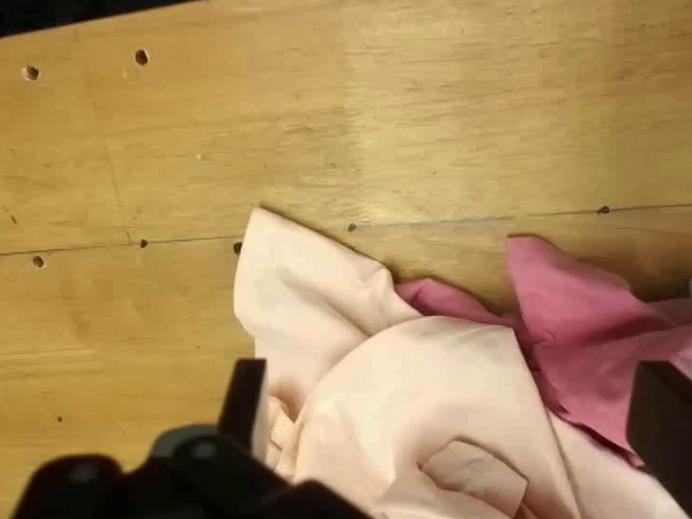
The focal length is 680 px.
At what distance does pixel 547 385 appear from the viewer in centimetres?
36.2

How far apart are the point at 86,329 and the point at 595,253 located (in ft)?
1.170

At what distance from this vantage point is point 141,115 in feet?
1.413

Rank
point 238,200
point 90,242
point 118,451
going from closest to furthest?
point 238,200
point 90,242
point 118,451

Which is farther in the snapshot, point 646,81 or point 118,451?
point 118,451

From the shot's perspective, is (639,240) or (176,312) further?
(176,312)

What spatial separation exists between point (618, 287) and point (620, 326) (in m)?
0.021

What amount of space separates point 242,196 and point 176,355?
0.444ft

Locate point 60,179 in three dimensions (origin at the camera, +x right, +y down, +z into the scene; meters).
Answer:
(-0.195, -0.055, 0.460)

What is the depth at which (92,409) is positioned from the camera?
20.61 inches

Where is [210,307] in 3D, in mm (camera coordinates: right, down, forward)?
(-94, 34, 467)

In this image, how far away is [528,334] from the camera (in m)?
0.398

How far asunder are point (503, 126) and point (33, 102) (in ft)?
0.989

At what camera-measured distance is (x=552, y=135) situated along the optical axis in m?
0.377

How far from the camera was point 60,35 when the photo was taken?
1.397ft

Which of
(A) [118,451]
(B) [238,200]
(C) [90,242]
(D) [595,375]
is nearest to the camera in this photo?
(D) [595,375]

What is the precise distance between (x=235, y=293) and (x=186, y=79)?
136 millimetres

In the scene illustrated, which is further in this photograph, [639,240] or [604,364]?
[639,240]

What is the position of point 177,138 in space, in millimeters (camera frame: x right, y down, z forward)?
(-107, -76, 430)

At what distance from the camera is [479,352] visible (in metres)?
0.369

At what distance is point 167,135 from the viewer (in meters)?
0.431

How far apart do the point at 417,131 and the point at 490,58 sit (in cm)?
5.5

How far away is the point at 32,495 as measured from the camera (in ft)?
0.324
